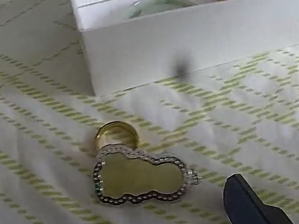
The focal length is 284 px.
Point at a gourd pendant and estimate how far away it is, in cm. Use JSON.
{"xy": [139, 180], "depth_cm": 12.0}
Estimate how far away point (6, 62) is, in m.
0.19
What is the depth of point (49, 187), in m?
0.13
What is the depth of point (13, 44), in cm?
19.7
